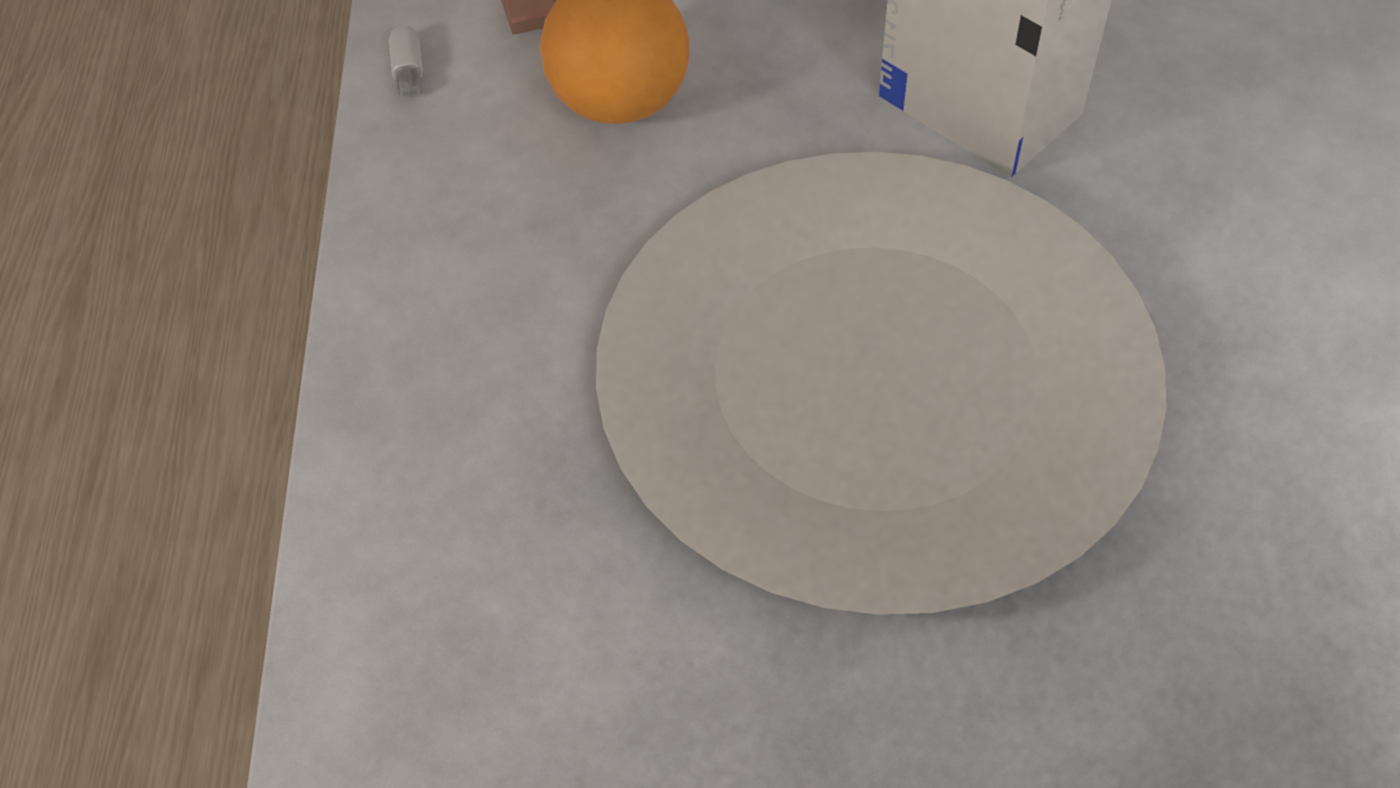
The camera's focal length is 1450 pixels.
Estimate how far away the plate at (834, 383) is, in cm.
67.8
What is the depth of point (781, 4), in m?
0.86
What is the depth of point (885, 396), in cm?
69.1
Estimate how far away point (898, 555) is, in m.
0.64
